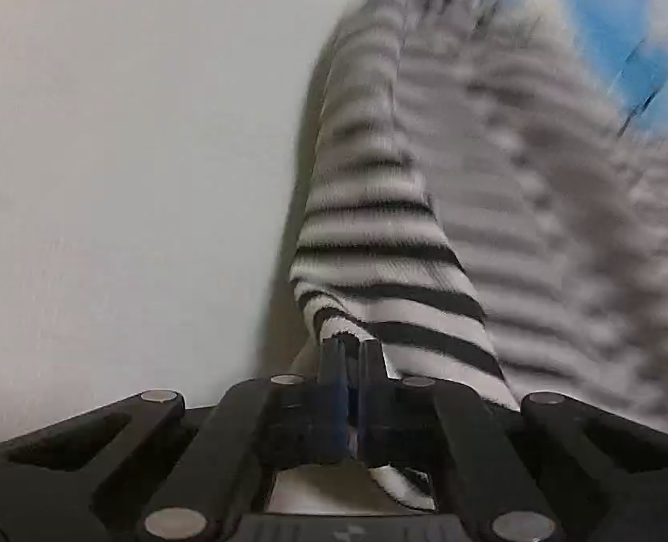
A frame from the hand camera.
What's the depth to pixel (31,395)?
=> Estimated at 18.2 cm.
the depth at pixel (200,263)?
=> Approximately 22.5 cm.
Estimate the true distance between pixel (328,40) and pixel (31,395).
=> Around 21.8 cm.
